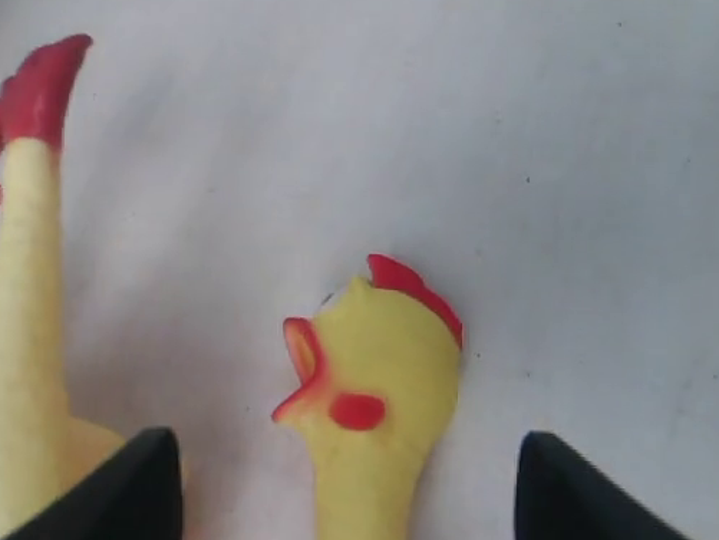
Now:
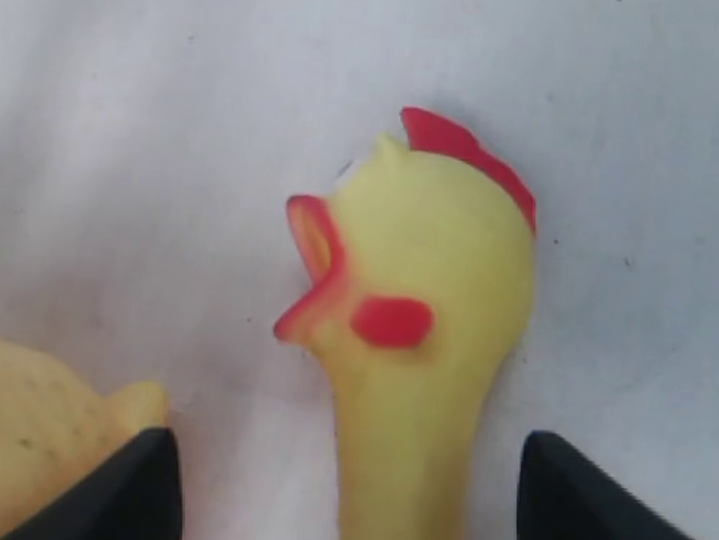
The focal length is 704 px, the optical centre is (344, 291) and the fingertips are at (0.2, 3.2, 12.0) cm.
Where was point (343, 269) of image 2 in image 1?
[325, 371]
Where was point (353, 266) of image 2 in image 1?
[332, 369]
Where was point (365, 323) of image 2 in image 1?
[338, 411]
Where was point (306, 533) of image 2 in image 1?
out of view
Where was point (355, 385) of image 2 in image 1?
[329, 457]
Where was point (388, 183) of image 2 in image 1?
[358, 309]
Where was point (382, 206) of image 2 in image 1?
[353, 327]
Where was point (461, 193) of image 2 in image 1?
[411, 317]
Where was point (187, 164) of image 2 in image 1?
[203, 288]
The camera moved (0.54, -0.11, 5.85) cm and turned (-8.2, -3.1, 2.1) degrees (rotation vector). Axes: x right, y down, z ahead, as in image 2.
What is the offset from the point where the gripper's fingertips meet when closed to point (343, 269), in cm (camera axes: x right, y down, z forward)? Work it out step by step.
Match in image 1: (325, 371)
Lens distortion: small
With the camera's turn undone = (325, 371) rotated by (8.2, 3.1, -2.1) degrees = (364, 270)
Shift in x = 364 - 343 = 21 px
Pixels from centre = 364 - 344 = 20 px
Depth = (focal length × move right - pixels from centre × move ahead) / shift = (704 × 0.54 - 20 × 5.85) / 21 = (380.16 - 117) / 21 = 263.16 / 21 = 12.5 cm
Right of the camera = (x - centre x) × depth / focal length = (343 - 344) × 12.5 / 704 = 0.0 cm
Down from the camera = (y - centre y) × depth / focal length = (269 - 291) × 12.5 / 704 = -0.4 cm
Offset = (right, down, depth) - fingertips = (0.0, -0.4, 12.5) - (0.2, 3.2, 12.0) = (-0.2, -3.6, 0.5) cm
Between the fingers? no
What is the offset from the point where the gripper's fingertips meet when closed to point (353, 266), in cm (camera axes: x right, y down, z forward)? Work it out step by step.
Match in image 1: (332, 369)
Lens distortion: small
With the camera's turn undone = (332, 369) rotated by (8.2, 3.1, -2.1) degrees = (371, 268)
Shift in x = 371 - 353 = 18 px
Pixels from centre = 371 - 344 = 27 px
Depth = (focal length × move right - pixels from centre × move ahead) / shift = (704 × 0.54 - 27 × 5.85) / 18 = (380.16 - 157.95) / 18 = 222.21 / 18 = 12.3 cm
Right of the camera = (x - centre x) × depth / focal length = (353 - 344) × 12.3 / 704 = 0.2 cm
Down from the camera = (y - centre y) × depth / focal length = (266 - 291) × 12.3 / 704 = -0.4 cm
Offset = (right, down, depth) - fingertips = (0.2, -0.4, 12.3) - (0.2, 3.2, 12.0) = (0.0, -3.6, 0.3) cm
Between the fingers? no
